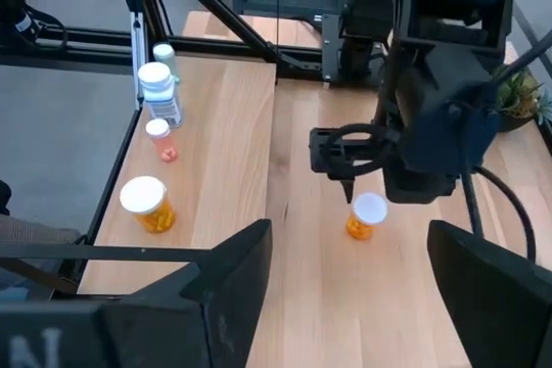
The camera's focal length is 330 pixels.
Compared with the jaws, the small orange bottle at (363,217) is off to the right.
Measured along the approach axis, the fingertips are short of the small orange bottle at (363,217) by 282 millimetres.
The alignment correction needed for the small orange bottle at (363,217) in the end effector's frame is 46 millimetres right and 138 millimetres down.
